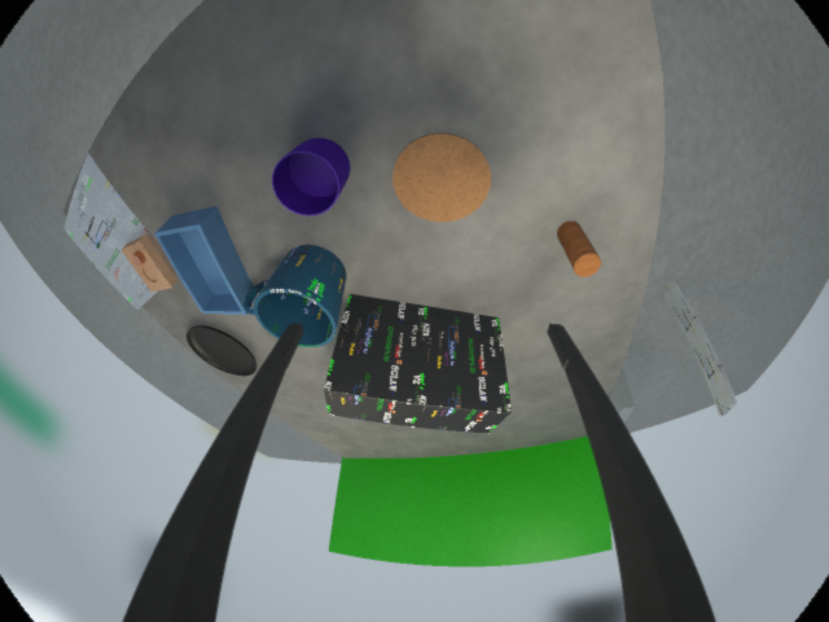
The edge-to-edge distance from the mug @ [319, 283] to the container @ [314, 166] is 63 mm.
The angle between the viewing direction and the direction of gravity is 48°.
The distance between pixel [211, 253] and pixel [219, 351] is 316 mm.
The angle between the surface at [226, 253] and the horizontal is 90°.
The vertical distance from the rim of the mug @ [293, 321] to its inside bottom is 79 mm.
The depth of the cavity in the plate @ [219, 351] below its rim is 11 mm.
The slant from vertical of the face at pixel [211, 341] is 89°.
